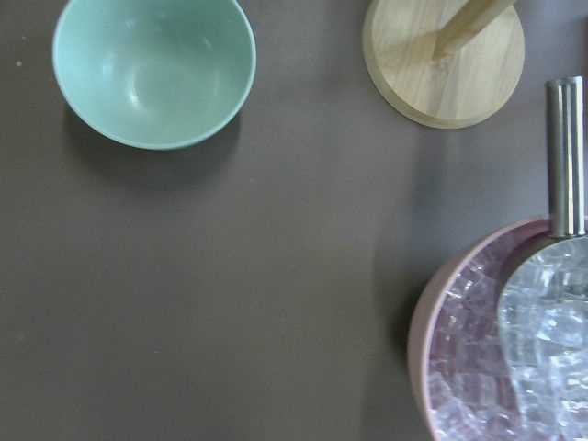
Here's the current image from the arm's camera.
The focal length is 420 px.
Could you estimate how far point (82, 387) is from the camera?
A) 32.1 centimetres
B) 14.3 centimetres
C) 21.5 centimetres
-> A)
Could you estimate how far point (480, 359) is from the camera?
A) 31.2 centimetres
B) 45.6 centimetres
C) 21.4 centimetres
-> A)
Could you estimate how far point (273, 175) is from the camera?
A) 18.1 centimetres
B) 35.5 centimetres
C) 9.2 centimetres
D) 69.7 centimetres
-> B)
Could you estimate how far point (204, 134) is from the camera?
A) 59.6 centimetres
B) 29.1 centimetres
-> B)
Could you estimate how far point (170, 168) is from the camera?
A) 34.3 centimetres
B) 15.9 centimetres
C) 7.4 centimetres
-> A)
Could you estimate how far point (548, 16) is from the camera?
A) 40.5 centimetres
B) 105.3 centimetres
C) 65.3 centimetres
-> A)
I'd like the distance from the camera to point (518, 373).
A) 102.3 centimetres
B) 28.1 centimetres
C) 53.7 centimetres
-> B)
